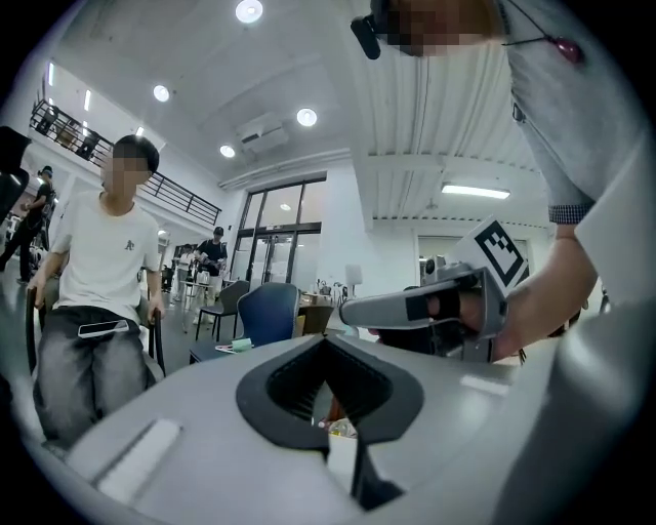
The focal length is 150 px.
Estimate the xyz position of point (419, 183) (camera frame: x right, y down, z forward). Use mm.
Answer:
(1531, -1262, 2135)

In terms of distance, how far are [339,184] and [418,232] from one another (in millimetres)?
2470

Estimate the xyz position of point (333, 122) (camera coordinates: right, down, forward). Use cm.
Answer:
(21.7, -366.4, 329.5)

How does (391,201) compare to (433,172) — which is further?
(391,201)

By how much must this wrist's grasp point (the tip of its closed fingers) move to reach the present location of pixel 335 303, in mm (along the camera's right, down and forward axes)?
(189, 767, 2808)

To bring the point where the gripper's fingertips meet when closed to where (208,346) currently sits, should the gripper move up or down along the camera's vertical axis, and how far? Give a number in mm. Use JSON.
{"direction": "down", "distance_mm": 382}

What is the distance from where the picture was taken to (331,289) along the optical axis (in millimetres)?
2968

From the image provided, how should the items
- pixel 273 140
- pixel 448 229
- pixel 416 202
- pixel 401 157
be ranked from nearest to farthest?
pixel 401 157 < pixel 416 202 < pixel 448 229 < pixel 273 140

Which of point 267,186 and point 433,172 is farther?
point 267,186

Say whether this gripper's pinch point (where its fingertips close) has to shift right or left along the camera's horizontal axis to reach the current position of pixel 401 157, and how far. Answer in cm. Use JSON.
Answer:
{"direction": "right", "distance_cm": 98.5}

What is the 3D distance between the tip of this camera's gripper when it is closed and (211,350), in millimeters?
828

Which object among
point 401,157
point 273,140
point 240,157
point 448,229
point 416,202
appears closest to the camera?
point 401,157

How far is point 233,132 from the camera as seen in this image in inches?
138.73

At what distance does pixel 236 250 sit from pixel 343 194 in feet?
13.29

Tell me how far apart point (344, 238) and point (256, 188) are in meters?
4.03

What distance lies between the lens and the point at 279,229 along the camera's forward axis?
15.169 ft

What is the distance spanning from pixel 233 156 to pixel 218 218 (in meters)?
2.38

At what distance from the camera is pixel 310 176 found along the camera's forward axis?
4.67 meters

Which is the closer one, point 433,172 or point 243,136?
point 433,172

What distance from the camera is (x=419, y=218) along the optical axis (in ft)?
10.84

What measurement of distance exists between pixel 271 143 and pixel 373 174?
150.37 inches

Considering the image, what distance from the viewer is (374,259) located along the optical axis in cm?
347.2

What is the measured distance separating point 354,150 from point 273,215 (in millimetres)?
3963

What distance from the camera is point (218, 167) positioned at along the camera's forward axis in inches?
184.23

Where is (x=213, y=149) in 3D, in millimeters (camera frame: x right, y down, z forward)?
(-3863, -3862, 3962)

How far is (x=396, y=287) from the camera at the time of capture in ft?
10.51

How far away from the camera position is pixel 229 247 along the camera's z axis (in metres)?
4.77
